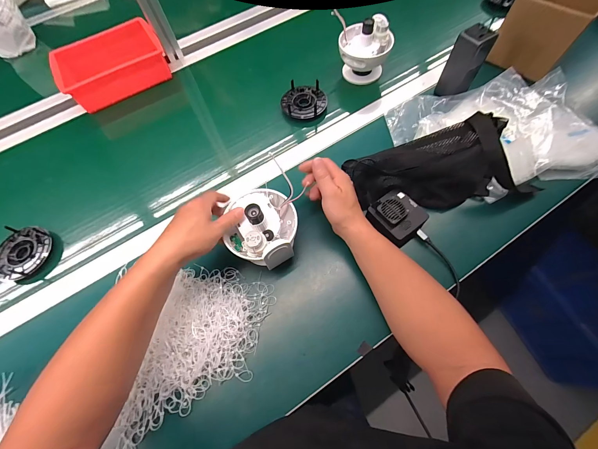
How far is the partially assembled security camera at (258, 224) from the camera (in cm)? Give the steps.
Edges: (269, 188), (269, 269)
Physical size: about 12.5 cm
Apparent size = 269 - 188 = 81 px
Focal length: about 270 px
Depth = focal length * physical size / apparent size = 270 * 12.5 / 81 = 41.7 cm
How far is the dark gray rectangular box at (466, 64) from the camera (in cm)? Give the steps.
Edges: (482, 23), (441, 96)
Physical size: about 16.3 cm
Apparent size = sqrt((482 - 441)^2 + (96 - 23)^2) = 84 px
Depth = focal length * physical size / apparent size = 270 * 16.3 / 84 = 52.4 cm
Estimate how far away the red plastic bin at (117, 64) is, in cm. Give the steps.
Edges: (57, 88), (162, 46)
Physical size: about 28.1 cm
Apparent size = sqrt((162 - 57)^2 + (88 - 46)^2) = 113 px
Depth = focal length * physical size / apparent size = 270 * 28.1 / 113 = 67.1 cm
